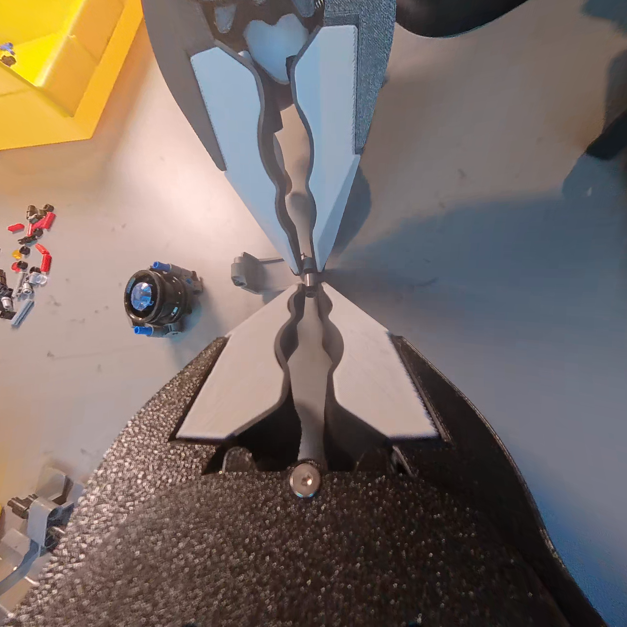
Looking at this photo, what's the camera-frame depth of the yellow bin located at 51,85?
8.5 inches.
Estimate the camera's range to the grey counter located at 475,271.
5.5 inches.
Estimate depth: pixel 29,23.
13.3 inches.
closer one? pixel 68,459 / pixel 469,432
Pixel 469,432.
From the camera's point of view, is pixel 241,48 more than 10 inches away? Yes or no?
No.
